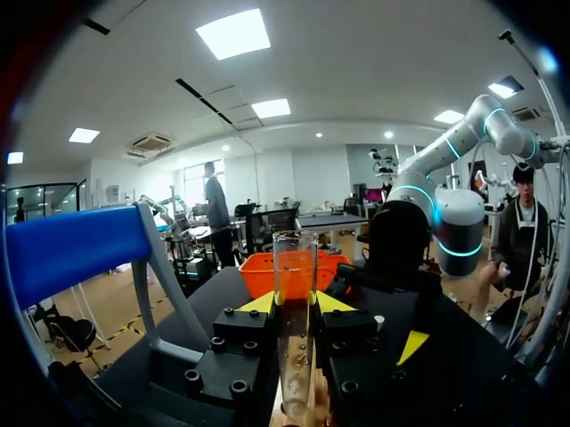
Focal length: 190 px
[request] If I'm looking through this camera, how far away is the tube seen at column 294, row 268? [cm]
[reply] 8.0 cm
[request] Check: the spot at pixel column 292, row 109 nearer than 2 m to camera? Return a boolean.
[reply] false
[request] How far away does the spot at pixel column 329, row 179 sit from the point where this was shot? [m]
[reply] 4.986 m
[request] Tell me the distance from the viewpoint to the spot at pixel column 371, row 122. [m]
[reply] 3.383 m
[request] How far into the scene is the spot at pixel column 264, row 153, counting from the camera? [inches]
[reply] 194.9 in
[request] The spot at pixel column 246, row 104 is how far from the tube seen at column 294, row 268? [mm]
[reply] 3221 mm
